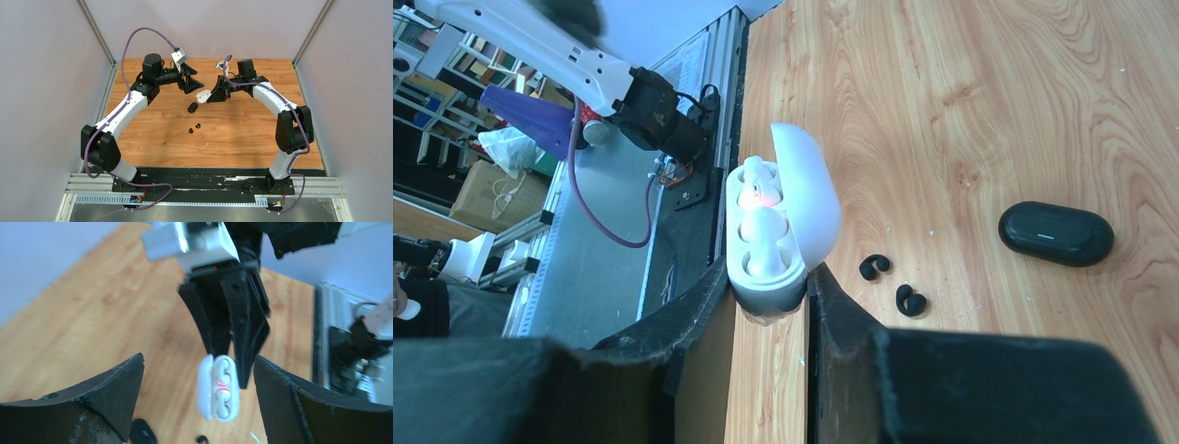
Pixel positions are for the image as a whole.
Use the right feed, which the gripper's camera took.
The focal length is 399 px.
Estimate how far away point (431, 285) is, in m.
0.83
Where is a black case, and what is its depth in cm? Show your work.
Pixel: (1056, 234)
Edge pixels: (1050, 261), (1061, 205)
Apparent span = √((1061 - 1050)² + (261 - 205)²) = 57 px
Real span ≈ 4.0 cm
Distance = focal length · real span / apparent span = 399 · 4.0 / 57 = 28.0 cm
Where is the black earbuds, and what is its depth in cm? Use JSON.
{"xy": [873, 266], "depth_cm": 35.6}
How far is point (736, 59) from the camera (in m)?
0.67
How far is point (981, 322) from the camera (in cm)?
29.1
